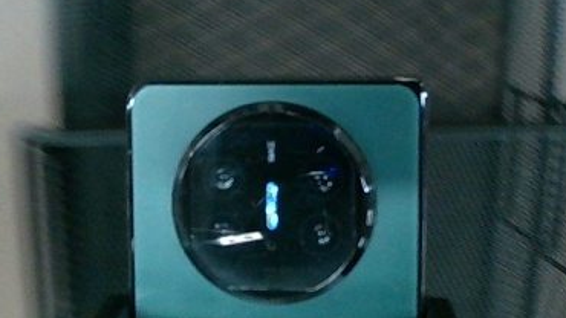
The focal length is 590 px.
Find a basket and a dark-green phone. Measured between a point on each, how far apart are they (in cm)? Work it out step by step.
Basket: at (334, 12), depth: about 36.8 cm
Dark-green phone: at (274, 272), depth: about 13.6 cm
Difference across the image: about 9.8 cm
Depth difference = 36.8 - 13.6 = 23.2 cm
Distance = sqrt(difference across the image^2 + depth difference^2) = sqrt(9.8^2 + 23.2^2) = 25.2 cm
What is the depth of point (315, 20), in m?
0.37
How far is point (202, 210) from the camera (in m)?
0.14
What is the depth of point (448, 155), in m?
0.39
